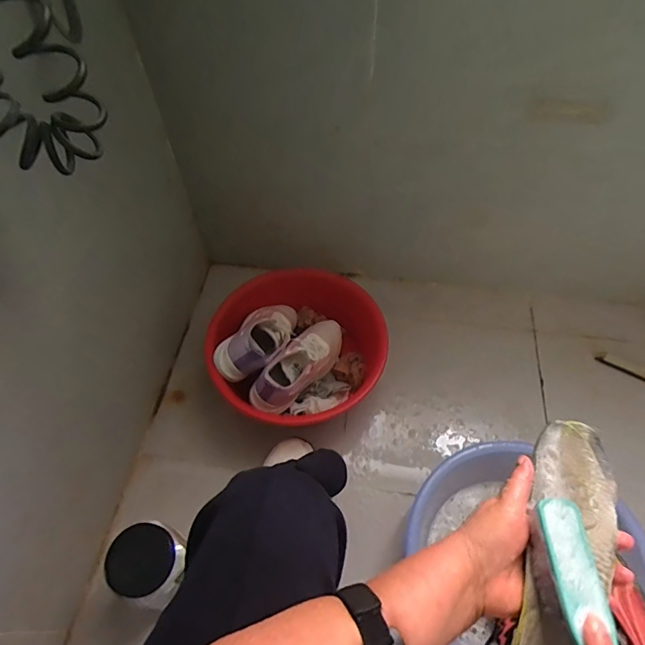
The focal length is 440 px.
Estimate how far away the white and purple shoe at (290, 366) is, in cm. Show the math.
Edges: (253, 407), (341, 327)
True span across the line of sight ≈ 23.1 cm
Span in the image = √((341 - 253)² + (407 - 327)²) = 119 px
Depth = focal length · true span / span in the image = 440 · 23.1 / 119 = 85.4 cm
